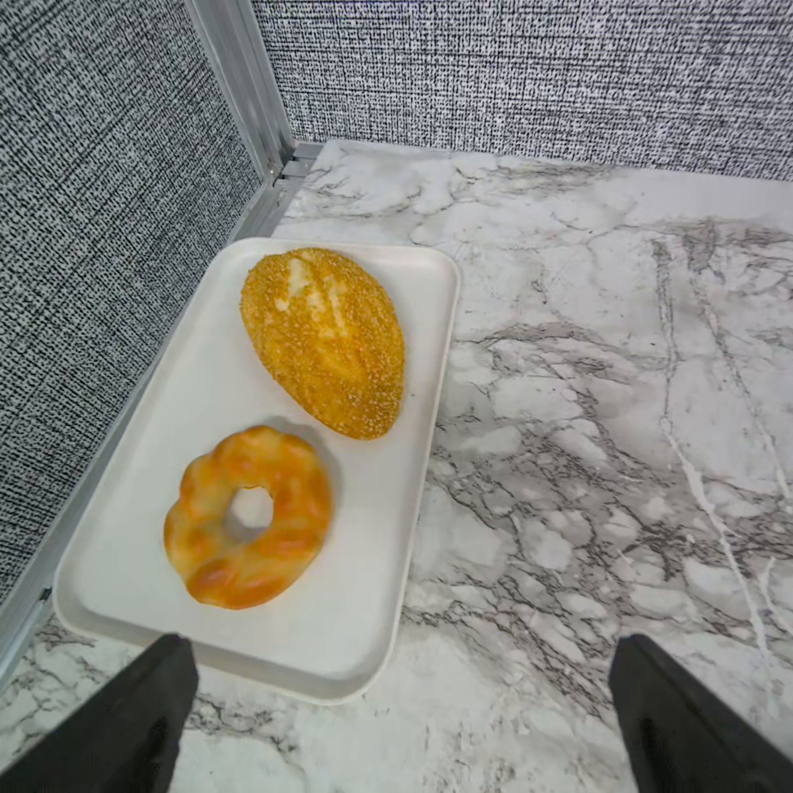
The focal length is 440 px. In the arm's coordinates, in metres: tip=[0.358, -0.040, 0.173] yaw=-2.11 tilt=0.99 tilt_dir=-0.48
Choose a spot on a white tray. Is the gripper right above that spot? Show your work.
White tray: at (310, 642)
Where the gripper would land: (421, 665)
Offset right in the picture ~ -0.062 m
Offset up in the picture ~ 0.010 m
Picture right, in the arm's axes = (cos(yaw), sin(yaw)) = (cos(-2.11), sin(-2.11)) = (-0.513, -0.858)
Picture up, in the arm's axes = (-sin(yaw), cos(yaw)) = (0.858, -0.513)
Move = offset right * picture right + offset up * picture up = -0.062 * (-0.513, -0.858) + 0.010 * (0.858, -0.513) = (0.040, 0.048) m
New position = tip + move = (0.358, -0.040) + (0.040, 0.048) = (0.398, 0.008) m
Length of the move = sqrt(0.040**2 + 0.048**2) = 0.062 m
Lined up (within 0.02 m)? 0.062 >= 0.02, so no
